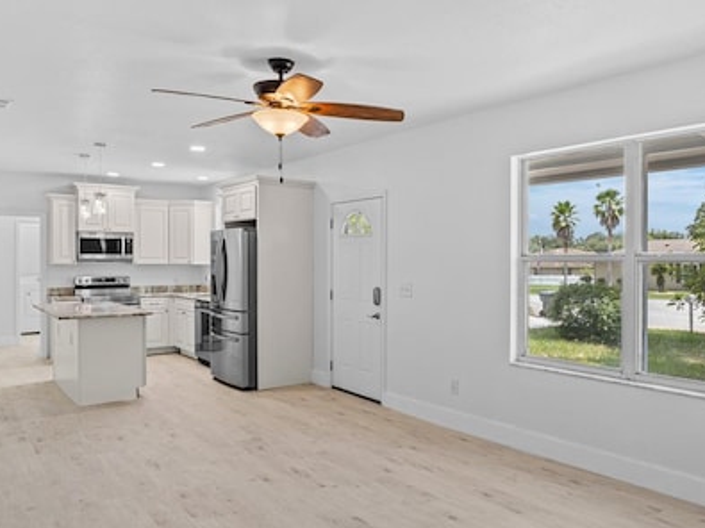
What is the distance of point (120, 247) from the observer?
8980 millimetres

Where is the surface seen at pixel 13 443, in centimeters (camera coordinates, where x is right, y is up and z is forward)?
(-249, -132, 476)

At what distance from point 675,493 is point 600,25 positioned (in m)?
2.68

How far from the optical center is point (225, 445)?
4.70 meters

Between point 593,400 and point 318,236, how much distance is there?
3651 millimetres

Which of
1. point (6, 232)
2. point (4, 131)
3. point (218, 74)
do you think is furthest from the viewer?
point (6, 232)

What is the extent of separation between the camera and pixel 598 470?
3.99m

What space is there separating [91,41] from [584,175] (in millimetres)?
3233

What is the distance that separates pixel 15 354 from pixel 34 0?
7330 mm

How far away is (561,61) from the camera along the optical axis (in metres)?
3.60

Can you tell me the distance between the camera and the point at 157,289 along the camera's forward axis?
9.53 m

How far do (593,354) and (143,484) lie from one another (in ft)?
10.0

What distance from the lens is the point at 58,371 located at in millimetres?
6792

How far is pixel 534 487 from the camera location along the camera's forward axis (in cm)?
376

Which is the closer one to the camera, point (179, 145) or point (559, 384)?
point (559, 384)

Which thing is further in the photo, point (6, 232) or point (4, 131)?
point (6, 232)

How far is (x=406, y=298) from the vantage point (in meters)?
5.61

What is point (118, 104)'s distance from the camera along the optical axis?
475cm

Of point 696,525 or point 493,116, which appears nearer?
point 696,525

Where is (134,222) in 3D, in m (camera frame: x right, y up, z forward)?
(-3.10, 0.61, 9.09)

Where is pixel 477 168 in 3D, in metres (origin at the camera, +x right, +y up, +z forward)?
(1.00, 0.76, 4.88)

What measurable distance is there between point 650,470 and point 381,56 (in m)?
2.97

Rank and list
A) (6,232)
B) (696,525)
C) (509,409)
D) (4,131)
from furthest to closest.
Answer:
1. (6,232)
2. (4,131)
3. (509,409)
4. (696,525)
